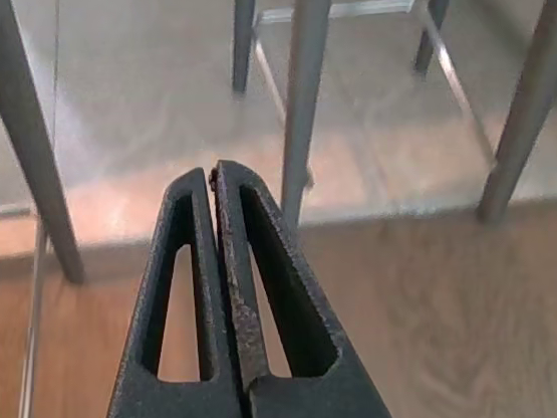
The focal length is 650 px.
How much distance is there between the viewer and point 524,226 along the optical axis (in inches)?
47.84

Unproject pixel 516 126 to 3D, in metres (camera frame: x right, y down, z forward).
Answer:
(0.354, -0.126, 1.058)

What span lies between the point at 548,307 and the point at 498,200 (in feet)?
0.623

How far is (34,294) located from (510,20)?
1246 millimetres

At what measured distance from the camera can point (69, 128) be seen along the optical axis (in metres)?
1.310

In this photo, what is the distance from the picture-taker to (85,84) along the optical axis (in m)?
1.409

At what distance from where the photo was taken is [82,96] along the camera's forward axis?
1.382 m

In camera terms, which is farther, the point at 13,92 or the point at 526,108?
the point at 526,108

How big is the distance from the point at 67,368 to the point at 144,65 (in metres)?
0.768

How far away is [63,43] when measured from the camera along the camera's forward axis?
4.951 ft

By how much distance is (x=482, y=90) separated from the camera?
57.56 inches

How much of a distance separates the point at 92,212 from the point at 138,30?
1.940 feet

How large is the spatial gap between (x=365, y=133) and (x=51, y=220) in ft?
2.284

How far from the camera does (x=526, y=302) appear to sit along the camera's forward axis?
1109mm

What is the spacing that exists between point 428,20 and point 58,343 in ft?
3.109

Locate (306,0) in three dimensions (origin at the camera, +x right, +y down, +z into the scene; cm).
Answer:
(3.2, -26.0, 82.5)

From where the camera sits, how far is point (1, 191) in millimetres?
1178

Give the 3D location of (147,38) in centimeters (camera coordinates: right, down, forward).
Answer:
(-32.0, -41.3, 153.7)

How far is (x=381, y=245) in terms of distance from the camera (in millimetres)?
1166
